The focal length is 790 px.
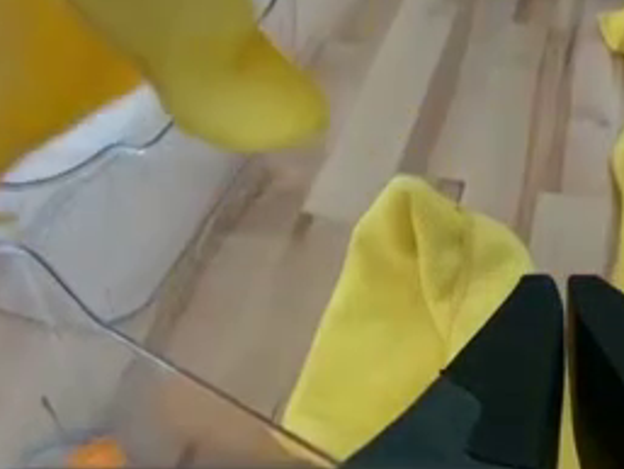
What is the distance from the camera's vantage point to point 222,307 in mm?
423

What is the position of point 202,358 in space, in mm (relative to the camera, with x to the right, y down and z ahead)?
(-49, 58, 403)

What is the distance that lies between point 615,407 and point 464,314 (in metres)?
0.295

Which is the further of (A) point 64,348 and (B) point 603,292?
(A) point 64,348

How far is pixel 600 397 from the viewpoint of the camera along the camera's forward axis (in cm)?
8.0

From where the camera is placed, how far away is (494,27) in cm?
57.6

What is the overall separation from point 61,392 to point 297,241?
13.3 centimetres

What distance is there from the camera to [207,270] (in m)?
0.441

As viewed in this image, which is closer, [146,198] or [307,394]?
[307,394]

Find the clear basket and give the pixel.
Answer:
[74,234]

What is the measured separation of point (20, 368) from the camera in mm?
414

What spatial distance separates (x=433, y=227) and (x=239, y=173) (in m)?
0.154

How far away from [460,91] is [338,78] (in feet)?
0.279

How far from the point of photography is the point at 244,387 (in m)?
0.388

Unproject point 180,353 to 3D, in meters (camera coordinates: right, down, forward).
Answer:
(-0.060, 0.056, 0.407)

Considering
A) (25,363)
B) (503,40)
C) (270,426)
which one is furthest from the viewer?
(503,40)

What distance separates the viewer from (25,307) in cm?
44.1

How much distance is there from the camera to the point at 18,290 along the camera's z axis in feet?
1.475
